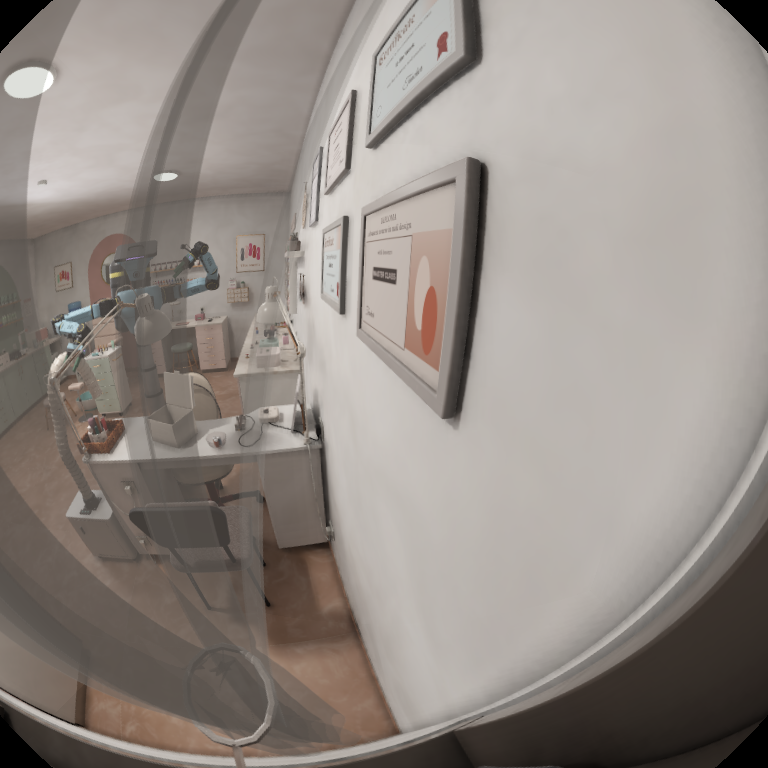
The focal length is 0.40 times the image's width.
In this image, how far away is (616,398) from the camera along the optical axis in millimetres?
136

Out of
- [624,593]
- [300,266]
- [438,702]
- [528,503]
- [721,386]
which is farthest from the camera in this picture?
[300,266]

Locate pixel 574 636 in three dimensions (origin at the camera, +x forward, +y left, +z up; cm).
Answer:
(14.1, -14.3, -19.0)

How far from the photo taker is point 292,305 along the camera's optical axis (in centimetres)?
246.5

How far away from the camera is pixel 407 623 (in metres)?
0.488

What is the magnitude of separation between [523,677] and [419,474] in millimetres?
291

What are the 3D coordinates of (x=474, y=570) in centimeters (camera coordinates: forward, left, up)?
(27.6, -9.7, -20.0)

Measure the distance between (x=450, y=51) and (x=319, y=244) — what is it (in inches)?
39.61

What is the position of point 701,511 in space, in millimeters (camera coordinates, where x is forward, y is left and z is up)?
(80, -153, -62)

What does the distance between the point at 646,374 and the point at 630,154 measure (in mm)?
122

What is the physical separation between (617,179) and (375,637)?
48.25 inches

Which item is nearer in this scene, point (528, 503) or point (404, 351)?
point (528, 503)

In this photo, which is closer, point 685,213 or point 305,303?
point 685,213

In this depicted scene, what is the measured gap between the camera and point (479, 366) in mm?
260

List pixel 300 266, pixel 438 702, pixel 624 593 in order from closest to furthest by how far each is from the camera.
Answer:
pixel 624 593
pixel 438 702
pixel 300 266

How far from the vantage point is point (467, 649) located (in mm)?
279

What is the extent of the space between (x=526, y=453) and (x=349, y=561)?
1.117 metres

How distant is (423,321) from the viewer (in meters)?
0.330

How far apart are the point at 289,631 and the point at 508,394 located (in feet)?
5.322

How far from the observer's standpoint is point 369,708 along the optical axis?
2.566 ft

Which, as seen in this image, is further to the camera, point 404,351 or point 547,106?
point 404,351

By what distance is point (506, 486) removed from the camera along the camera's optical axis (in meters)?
0.232

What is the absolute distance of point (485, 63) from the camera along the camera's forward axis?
0.526 feet
